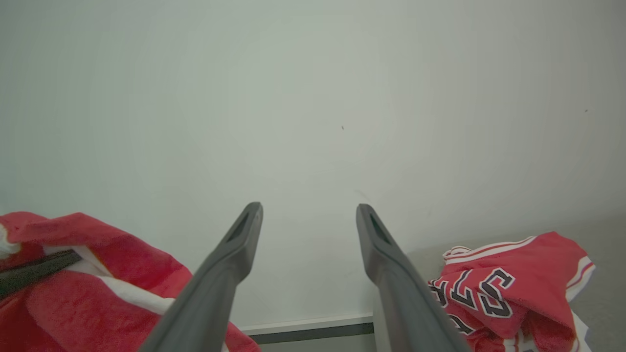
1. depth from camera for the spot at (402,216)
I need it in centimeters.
Depth: 59.1 centimeters.
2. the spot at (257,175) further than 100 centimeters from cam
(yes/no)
No
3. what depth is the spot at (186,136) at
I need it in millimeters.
Depth: 565 millimeters.
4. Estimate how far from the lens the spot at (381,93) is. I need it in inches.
The depth is 20.2 inches.
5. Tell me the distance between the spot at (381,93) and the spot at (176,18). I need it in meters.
roughly 0.466 meters
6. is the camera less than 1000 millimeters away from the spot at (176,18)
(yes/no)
Yes
